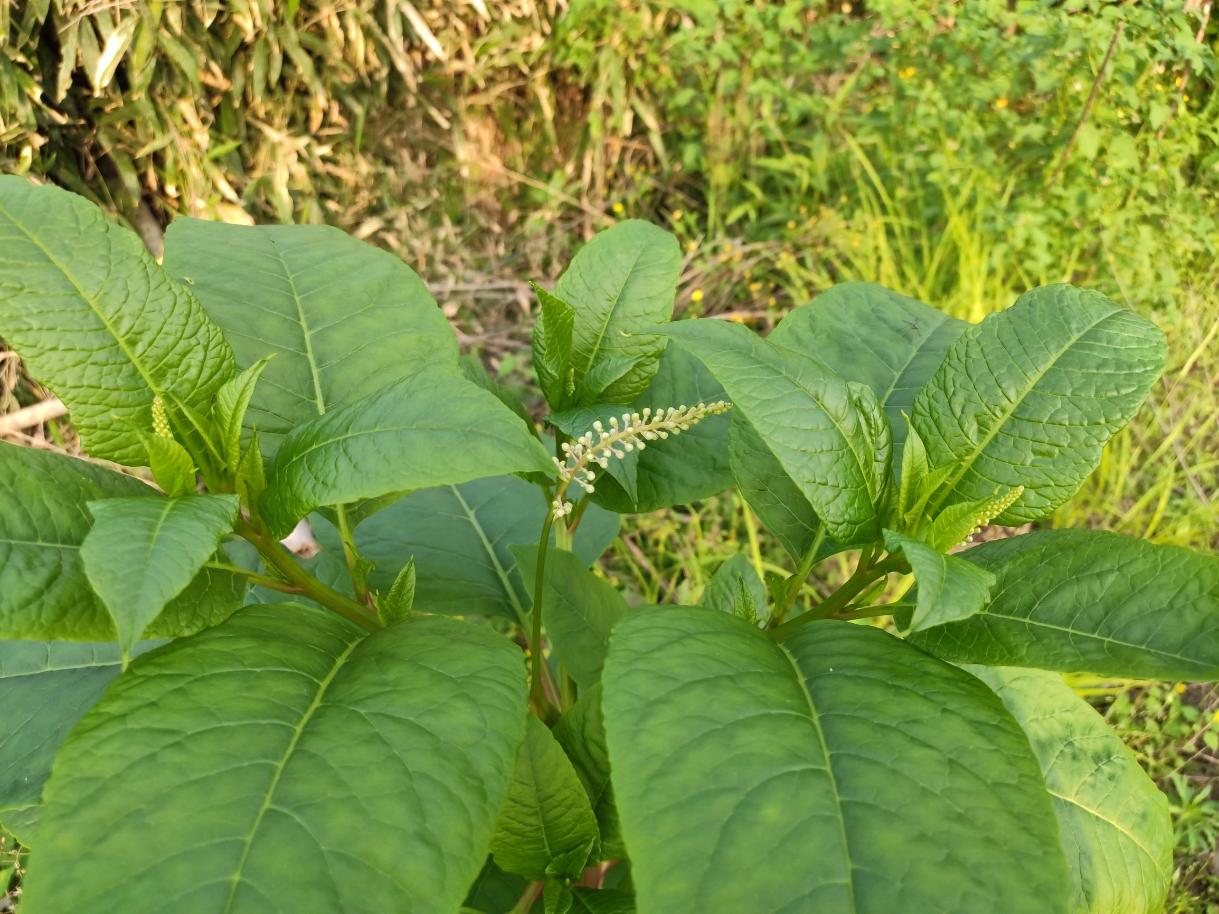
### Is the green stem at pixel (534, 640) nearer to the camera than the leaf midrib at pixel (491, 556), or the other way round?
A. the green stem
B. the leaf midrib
A

